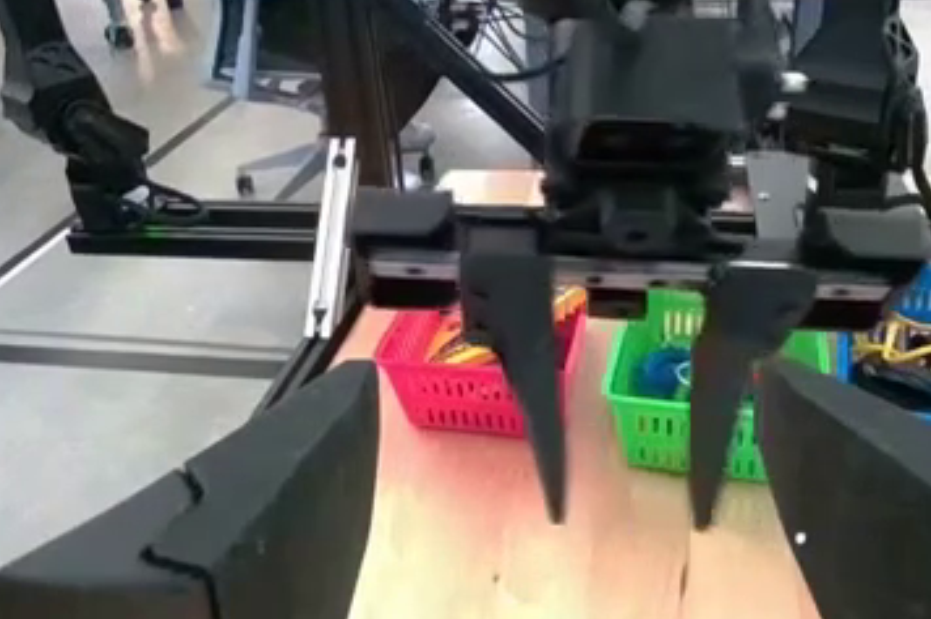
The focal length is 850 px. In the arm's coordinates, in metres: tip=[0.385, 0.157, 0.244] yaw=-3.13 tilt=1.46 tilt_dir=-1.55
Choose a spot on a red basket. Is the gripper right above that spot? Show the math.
Red basket: pixel (445, 369)
Going straight down, the gripper lands: below the picture
Offset right in the picture: about -0.057 m
Offset up in the picture: about 0.308 m
Picture right, in the arm's axes = (cos(yaw), sin(yaw)) = (cos(-3.13), sin(-3.13)) = (-1.000, -0.012)
Picture up, in the arm's axes = (-sin(yaw), cos(yaw)) = (0.012, -1.000)
Move = offset right * picture right + offset up * picture up = -0.057 * (-1.000, -0.012) + 0.308 * (0.012, -1.000) = (0.061, -0.307) m
Goal = tip + move = (0.385, 0.157) + (0.061, -0.307) = (0.446, -0.150) m
Length of the move = sqrt(0.061^2 + (-0.307)^2) = 0.313 m
Lined up (within 0.02 m)? 0.313 >= 0.02, so no
